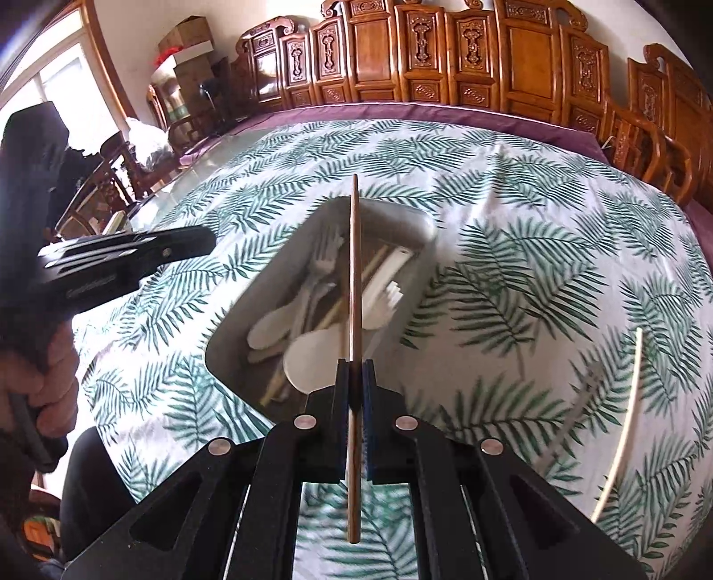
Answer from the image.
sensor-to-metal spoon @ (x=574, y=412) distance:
0.152 meters
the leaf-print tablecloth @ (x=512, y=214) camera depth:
0.287 meters
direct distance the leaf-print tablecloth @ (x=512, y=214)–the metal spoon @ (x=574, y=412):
0.238 meters
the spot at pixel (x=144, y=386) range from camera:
0.244 meters
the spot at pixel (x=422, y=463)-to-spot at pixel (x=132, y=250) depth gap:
0.033 meters
